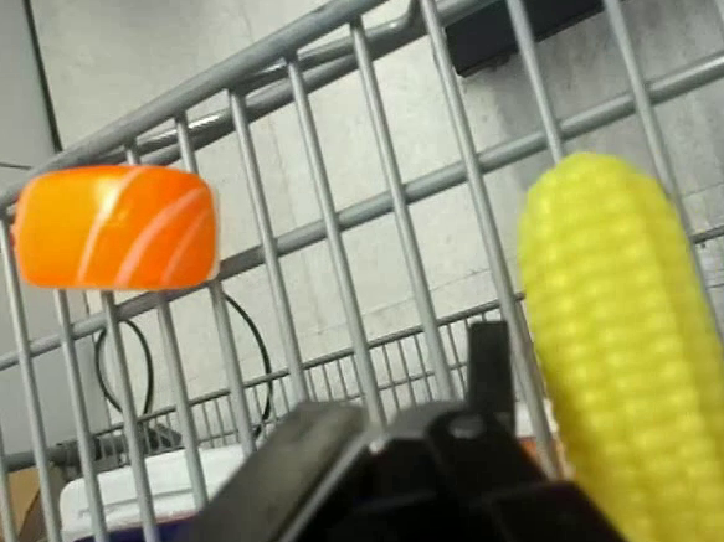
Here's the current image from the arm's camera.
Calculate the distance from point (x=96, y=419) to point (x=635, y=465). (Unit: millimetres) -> 1218
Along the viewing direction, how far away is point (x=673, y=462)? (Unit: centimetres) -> 14.8
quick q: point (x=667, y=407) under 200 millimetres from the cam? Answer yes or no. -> Yes.
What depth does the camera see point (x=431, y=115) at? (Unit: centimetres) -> 102.5
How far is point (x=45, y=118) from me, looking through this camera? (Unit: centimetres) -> 139.8
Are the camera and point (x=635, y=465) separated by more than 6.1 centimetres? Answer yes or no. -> Yes.
